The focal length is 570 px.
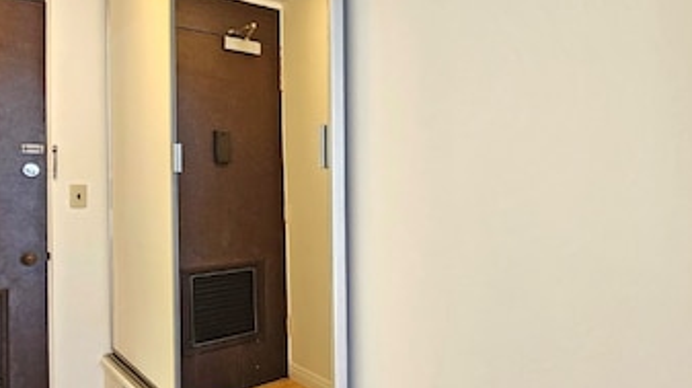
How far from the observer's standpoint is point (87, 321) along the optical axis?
3.07 meters

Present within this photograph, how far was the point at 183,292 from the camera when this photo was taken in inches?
90.4

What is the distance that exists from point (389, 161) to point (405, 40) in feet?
0.83

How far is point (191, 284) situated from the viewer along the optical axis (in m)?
2.26

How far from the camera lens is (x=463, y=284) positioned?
1036mm

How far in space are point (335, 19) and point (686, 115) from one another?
837 millimetres

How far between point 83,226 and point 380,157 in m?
2.28

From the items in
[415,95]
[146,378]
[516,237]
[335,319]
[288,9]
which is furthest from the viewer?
[146,378]

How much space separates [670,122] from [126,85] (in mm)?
2598

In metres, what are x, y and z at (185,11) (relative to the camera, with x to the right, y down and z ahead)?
(-0.59, -0.69, 2.22)

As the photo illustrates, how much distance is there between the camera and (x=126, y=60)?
282cm

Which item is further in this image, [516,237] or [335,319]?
[335,319]

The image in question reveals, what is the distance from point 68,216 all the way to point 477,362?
2.56m

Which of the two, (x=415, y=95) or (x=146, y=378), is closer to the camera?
(x=415, y=95)

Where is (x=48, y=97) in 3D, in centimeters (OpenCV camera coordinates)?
(-144, -48, 297)

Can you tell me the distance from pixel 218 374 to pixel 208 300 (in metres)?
0.27

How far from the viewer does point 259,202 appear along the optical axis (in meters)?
1.84

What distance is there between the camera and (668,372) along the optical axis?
28.2 inches

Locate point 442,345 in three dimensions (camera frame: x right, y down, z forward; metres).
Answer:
(0.19, 0.29, 1.09)

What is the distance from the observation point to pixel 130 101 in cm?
277

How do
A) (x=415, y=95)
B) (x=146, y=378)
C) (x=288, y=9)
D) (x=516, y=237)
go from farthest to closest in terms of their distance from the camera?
1. (x=146, y=378)
2. (x=288, y=9)
3. (x=415, y=95)
4. (x=516, y=237)

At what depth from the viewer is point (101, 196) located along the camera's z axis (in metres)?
3.09

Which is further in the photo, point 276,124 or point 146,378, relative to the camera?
point 146,378
